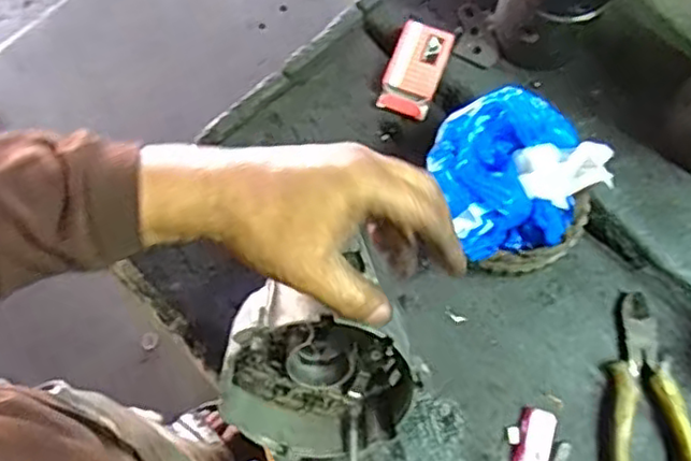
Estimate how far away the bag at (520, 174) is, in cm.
49.3
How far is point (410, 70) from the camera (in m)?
0.580
